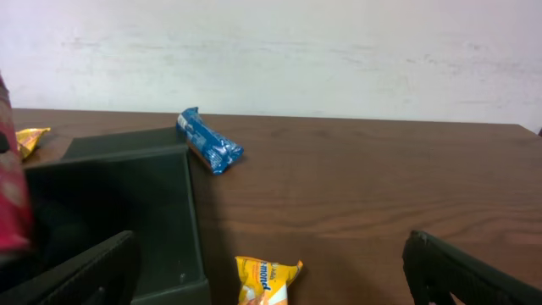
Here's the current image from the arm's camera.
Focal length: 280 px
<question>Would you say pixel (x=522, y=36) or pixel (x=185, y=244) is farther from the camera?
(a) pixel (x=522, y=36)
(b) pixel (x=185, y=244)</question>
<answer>a</answer>
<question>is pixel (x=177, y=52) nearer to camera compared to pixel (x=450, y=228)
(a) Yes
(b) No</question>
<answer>b</answer>
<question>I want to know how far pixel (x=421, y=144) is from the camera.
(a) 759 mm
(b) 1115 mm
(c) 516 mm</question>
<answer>c</answer>
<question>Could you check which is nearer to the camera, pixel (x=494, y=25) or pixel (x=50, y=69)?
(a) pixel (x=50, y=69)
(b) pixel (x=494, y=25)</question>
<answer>b</answer>
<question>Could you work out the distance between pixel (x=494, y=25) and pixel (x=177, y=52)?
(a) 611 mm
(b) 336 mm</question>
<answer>a</answer>
